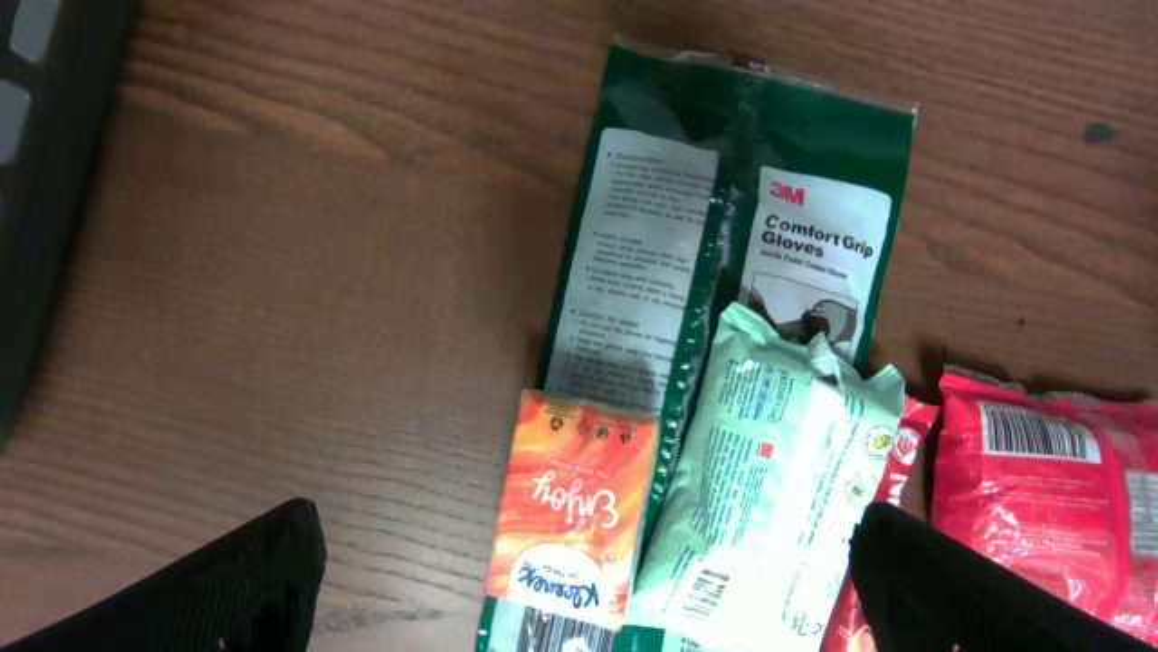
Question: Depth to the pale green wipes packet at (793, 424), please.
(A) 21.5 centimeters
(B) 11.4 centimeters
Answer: (A)

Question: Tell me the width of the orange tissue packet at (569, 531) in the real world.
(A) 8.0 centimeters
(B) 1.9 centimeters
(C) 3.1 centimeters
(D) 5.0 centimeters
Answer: (D)

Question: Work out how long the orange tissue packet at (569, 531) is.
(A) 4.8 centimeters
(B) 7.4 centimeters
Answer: (B)

